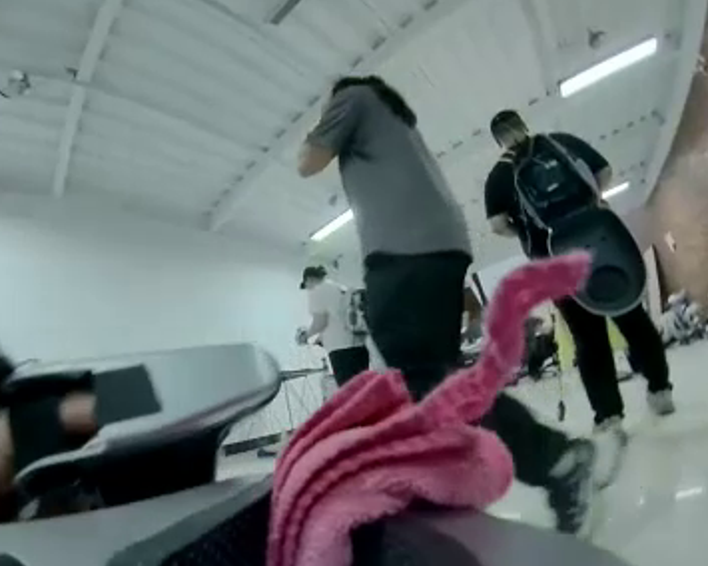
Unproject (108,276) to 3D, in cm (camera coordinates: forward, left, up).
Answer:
(242.4, 242.4, 14.7)

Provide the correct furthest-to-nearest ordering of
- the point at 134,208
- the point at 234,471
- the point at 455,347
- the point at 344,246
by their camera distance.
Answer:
the point at 344,246 → the point at 134,208 → the point at 234,471 → the point at 455,347

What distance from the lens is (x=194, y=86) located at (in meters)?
2.059

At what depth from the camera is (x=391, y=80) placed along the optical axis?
2564mm

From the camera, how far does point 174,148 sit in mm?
2506

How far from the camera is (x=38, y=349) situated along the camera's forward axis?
1698 mm

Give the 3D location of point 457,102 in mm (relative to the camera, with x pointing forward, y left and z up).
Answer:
(2965, -1105, 1866)

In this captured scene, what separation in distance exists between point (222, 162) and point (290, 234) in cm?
173.9

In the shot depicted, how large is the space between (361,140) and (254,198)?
297.2 centimetres

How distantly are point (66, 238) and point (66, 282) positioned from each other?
1.568 feet

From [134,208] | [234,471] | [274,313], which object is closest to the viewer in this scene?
[234,471]

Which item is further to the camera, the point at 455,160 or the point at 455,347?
the point at 455,160

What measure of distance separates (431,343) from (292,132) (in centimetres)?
270.9

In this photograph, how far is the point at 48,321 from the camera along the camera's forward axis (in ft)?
6.030

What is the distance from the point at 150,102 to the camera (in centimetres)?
200.1

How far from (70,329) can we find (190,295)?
1.330 m

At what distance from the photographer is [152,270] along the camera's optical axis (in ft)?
9.292

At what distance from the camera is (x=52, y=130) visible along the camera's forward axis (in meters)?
1.689

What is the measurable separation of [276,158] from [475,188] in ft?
10.042

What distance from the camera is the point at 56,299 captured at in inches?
76.88

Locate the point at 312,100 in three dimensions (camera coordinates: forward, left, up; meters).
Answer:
(2.588, 0.328, 1.674)

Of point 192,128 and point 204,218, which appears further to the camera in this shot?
point 204,218

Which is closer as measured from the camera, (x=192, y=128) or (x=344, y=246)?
(x=192, y=128)
